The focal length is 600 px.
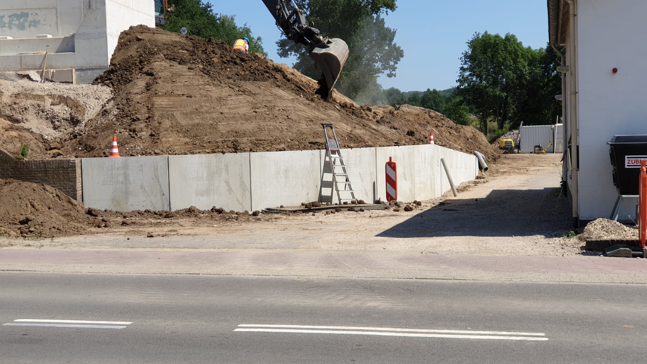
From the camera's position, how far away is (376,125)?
2523 cm

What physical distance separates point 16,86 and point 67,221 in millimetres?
9328

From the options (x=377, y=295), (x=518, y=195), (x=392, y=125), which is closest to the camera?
(x=377, y=295)

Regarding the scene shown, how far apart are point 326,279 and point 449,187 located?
16.3 m

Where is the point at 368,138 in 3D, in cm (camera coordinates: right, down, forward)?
(165, -161, 2195)

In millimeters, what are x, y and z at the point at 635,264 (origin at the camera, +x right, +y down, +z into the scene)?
(4662, 1237, 8961)

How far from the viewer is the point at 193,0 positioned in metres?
69.8

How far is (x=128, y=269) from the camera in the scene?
380 inches

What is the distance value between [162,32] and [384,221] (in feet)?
52.3

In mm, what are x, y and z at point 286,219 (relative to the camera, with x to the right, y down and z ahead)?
(-961, 972, 15391)

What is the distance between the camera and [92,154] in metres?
18.0

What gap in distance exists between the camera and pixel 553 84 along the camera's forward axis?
62.2 metres

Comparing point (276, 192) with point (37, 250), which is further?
point (276, 192)

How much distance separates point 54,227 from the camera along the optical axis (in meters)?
13.9

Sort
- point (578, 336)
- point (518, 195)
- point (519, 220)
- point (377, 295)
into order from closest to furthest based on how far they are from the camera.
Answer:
point (578, 336)
point (377, 295)
point (519, 220)
point (518, 195)

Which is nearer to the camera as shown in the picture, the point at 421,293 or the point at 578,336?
the point at 578,336

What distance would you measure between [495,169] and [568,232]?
2383 cm

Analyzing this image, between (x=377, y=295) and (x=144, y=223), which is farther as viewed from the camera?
(x=144, y=223)

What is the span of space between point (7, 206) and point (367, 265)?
30.9ft

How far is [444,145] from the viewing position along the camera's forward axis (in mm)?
31172

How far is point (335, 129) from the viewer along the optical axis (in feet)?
70.0

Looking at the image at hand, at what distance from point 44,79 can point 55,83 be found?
2.45ft

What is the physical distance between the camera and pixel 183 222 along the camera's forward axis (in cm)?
1503
